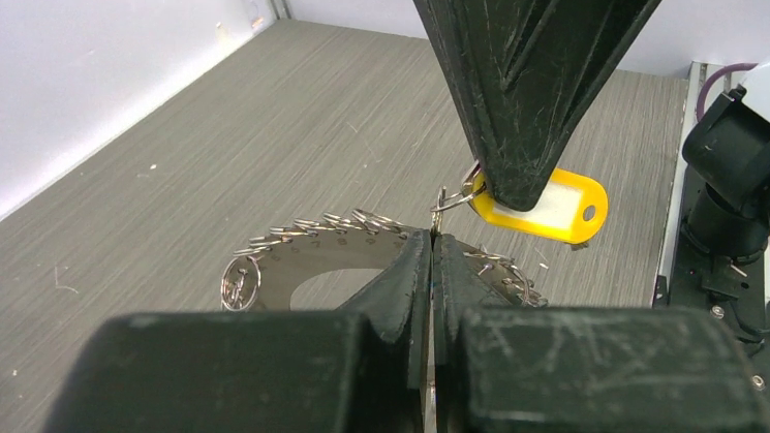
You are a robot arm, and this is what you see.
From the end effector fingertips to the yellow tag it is 1.9 inches.
